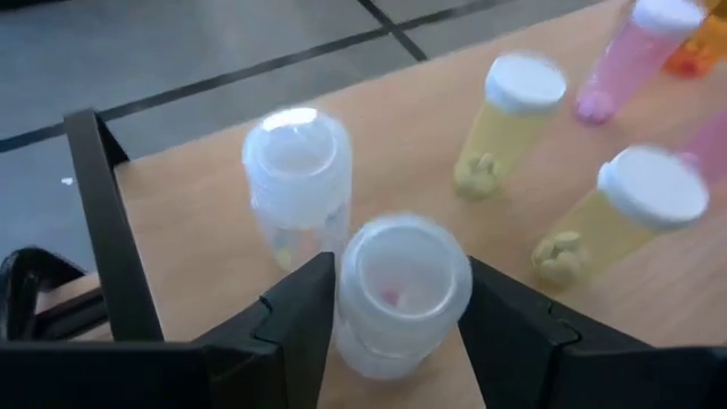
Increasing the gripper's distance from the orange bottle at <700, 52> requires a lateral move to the left.
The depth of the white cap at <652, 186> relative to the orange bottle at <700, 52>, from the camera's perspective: closer.
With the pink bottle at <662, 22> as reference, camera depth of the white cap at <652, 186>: closer.
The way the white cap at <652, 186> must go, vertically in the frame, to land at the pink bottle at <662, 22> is up.
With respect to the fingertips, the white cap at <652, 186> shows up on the right side of the frame.
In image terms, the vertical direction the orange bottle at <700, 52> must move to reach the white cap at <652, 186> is down.
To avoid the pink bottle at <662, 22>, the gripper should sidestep left.
